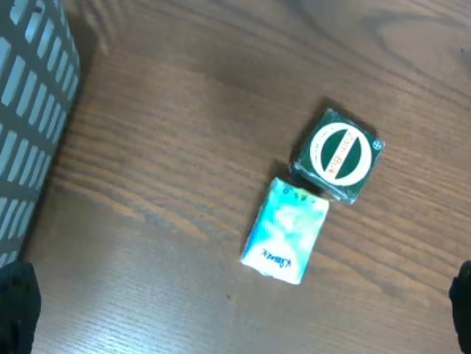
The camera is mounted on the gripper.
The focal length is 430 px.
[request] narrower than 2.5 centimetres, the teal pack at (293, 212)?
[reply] No
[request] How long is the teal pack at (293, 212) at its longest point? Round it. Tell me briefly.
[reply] Best guess, 7 centimetres.
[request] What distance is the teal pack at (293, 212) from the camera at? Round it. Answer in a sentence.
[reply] I'd estimate 35 centimetres.
